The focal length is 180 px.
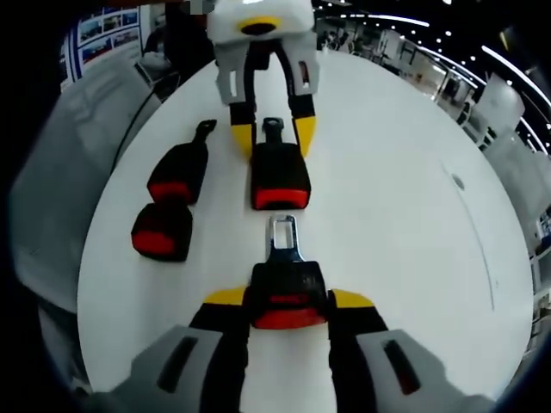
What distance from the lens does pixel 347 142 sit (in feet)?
0.78

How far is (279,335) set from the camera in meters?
0.11

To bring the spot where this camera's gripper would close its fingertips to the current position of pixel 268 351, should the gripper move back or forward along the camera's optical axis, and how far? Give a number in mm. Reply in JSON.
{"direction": "back", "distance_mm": 20}

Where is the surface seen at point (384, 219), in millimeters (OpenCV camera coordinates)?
(110, 9, 172)

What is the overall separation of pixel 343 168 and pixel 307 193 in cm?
8.4

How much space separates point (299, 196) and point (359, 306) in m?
0.10

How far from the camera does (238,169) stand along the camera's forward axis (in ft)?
0.64

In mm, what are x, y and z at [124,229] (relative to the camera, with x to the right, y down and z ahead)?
(-172, 20, 144)

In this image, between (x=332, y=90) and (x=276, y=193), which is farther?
(x=332, y=90)

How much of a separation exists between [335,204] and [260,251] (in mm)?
87

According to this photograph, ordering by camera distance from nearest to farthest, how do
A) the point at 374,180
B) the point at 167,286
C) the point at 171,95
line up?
1. the point at 167,286
2. the point at 374,180
3. the point at 171,95

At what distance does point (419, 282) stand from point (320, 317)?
0.12 metres

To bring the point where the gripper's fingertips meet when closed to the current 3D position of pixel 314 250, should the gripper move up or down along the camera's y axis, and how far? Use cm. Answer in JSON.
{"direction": "up", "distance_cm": 2.8}

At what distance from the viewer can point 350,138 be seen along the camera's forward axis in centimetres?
24.4

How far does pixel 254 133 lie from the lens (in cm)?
17.1

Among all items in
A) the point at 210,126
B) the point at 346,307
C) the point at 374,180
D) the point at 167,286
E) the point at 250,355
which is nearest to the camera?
the point at 346,307

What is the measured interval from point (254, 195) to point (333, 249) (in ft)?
0.27

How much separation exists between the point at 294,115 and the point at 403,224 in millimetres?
162

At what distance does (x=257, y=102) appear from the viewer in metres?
0.29

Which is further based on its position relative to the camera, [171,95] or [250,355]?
[171,95]

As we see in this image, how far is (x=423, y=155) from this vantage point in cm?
25.4

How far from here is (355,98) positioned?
35.2cm

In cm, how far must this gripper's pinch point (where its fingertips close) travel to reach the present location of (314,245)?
4.9

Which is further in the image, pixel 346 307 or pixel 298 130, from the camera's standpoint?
pixel 298 130

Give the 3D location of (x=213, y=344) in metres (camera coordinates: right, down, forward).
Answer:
(-0.025, 0.049, 0.050)

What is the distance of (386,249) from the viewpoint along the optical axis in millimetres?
155

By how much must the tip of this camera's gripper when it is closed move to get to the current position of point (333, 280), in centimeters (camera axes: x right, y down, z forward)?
(3.9, -0.5, 1.3)
